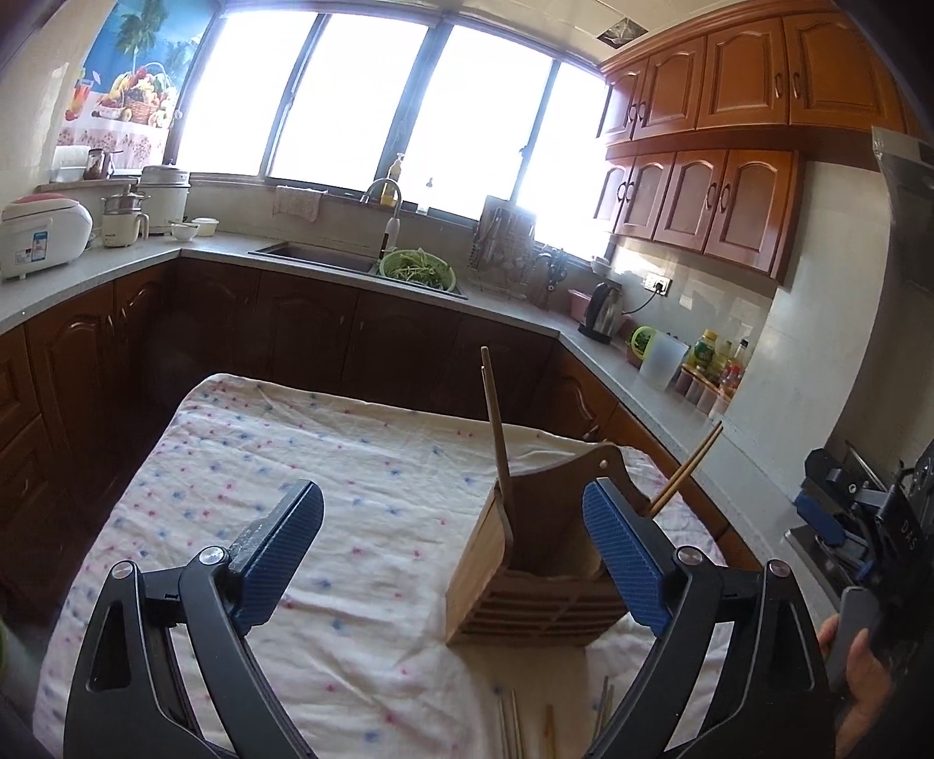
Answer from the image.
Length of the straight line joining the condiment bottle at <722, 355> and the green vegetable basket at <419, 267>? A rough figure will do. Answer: about 122 cm
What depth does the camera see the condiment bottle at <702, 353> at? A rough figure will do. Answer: about 108 cm
